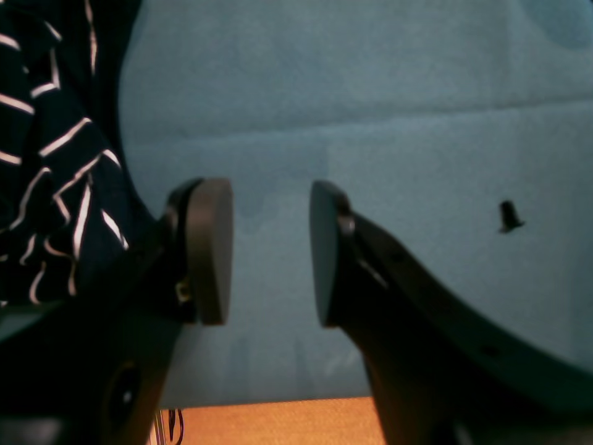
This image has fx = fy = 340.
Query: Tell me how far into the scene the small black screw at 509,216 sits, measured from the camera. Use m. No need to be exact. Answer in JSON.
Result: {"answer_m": 0.22}
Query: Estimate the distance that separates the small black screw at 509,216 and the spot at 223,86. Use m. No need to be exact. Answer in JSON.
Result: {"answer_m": 0.19}
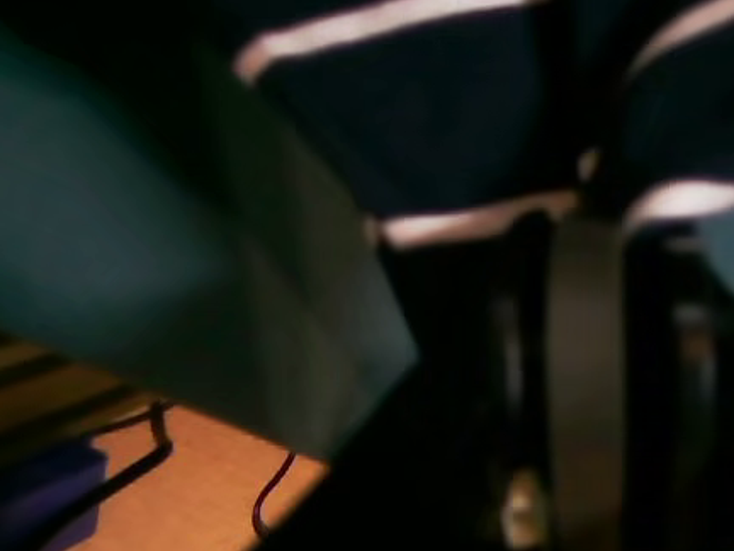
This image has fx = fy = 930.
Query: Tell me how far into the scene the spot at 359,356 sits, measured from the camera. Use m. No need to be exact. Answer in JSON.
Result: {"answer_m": 0.19}
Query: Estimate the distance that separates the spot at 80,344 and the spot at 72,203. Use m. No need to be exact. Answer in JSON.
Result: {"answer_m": 0.03}
